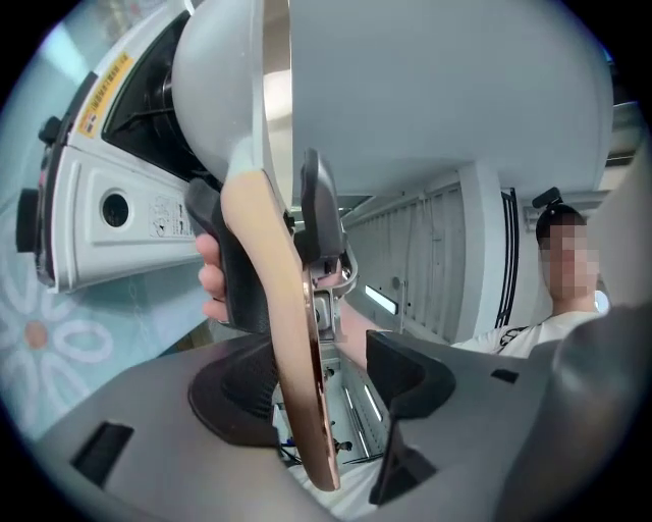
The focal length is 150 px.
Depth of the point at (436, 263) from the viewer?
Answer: 177 centimeters
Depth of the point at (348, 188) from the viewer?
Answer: 175 centimeters
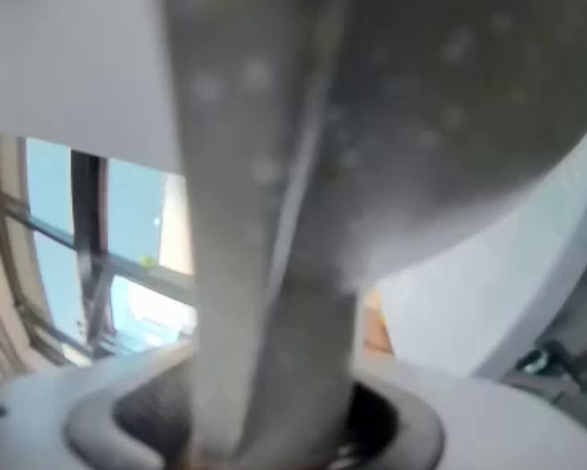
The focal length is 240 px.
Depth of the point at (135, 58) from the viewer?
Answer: 84 centimeters
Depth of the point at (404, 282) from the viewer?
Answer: 75 centimeters
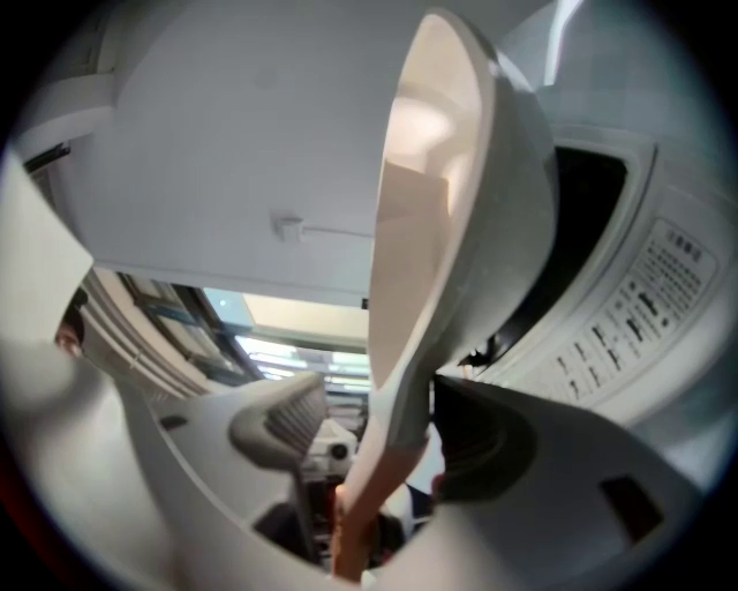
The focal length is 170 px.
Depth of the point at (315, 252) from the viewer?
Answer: 69 centimeters
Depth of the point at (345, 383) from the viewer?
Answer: 252 centimeters
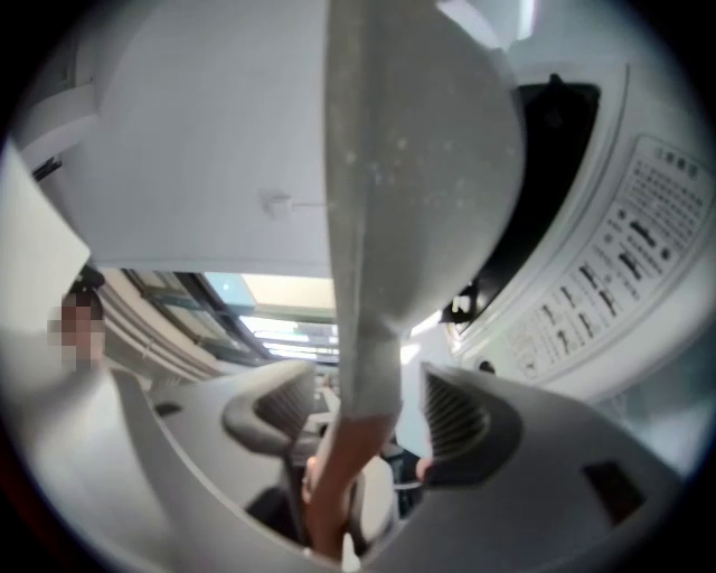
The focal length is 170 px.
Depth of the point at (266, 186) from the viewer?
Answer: 55 centimeters
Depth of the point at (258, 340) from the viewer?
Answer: 254 centimeters
